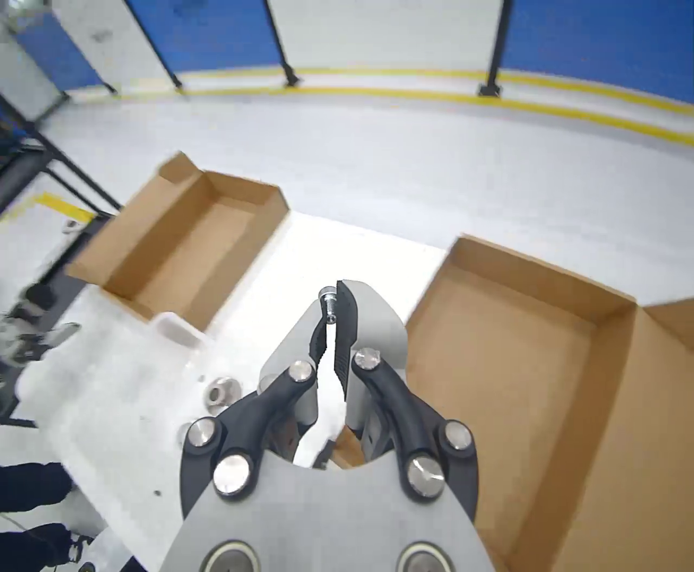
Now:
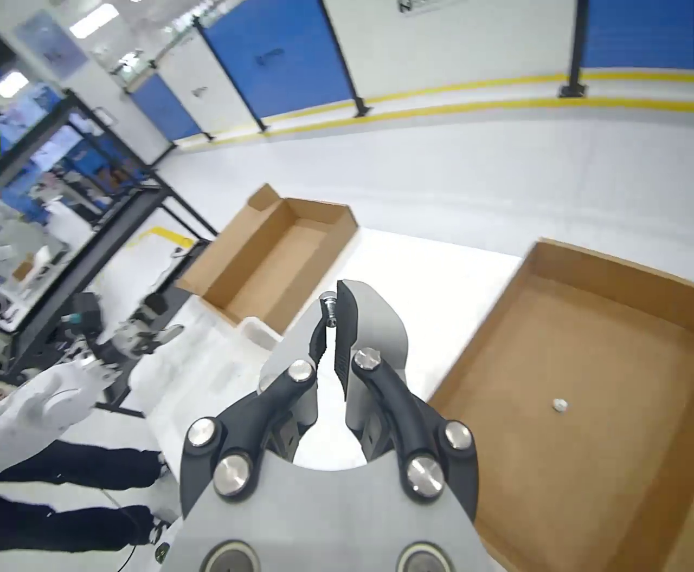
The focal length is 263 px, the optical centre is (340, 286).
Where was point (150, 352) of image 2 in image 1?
[38, 358]
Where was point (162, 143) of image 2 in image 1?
[51, 94]
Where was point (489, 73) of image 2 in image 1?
[420, 63]
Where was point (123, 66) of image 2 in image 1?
[10, 1]
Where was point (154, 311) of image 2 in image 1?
[39, 306]
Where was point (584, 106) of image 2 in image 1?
[499, 107]
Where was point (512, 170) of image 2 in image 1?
[436, 161]
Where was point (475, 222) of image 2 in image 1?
[402, 208]
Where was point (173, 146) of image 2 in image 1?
[65, 98]
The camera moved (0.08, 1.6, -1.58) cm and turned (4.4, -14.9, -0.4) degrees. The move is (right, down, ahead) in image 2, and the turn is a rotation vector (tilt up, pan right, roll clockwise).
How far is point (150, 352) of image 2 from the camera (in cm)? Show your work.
In image 1: (38, 358)
Lens distortion: too large to triangulate
Depth by eye ≈ 48.2 cm
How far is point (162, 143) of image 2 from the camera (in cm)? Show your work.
In image 1: (51, 94)
Lens distortion: too large to triangulate
Depth by eye ≈ 409.1 cm
